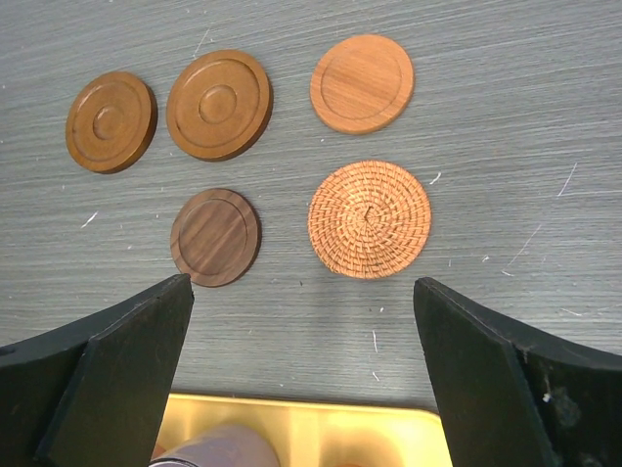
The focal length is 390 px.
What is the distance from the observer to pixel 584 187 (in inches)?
10.91

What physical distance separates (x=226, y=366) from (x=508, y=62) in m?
0.341

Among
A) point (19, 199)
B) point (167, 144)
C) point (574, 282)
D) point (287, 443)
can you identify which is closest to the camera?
point (574, 282)

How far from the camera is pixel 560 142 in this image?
11.27 inches

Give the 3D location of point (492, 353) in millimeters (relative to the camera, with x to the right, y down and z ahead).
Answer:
(41, 27, 87)

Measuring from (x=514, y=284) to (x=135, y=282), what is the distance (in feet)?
1.084

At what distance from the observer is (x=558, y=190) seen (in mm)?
281

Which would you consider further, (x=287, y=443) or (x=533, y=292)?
(x=287, y=443)

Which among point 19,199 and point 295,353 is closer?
point 295,353

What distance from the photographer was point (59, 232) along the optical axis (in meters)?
0.404

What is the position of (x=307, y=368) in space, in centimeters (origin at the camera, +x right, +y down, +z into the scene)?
(-0.3, 10.9, 31.0)

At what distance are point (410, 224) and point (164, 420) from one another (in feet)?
0.884

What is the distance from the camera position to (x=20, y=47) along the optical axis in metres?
0.468

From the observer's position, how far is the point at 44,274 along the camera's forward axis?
400mm

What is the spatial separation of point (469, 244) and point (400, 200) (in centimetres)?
6.2

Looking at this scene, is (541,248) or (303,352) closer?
(541,248)

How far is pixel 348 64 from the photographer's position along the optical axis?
0.336m

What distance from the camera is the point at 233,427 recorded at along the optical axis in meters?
0.302

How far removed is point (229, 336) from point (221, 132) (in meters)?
0.186

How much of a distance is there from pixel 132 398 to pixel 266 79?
31.2cm

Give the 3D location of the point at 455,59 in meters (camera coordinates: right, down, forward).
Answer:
(0.119, -0.144, 0.318)

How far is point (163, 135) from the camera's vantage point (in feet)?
1.268

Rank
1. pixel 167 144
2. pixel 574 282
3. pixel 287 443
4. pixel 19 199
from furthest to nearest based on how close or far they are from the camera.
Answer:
pixel 19 199
pixel 167 144
pixel 287 443
pixel 574 282
